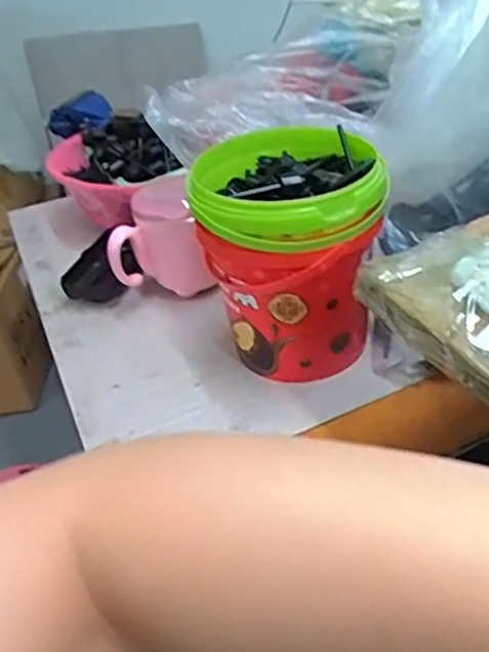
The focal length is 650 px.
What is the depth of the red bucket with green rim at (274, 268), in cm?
48.7
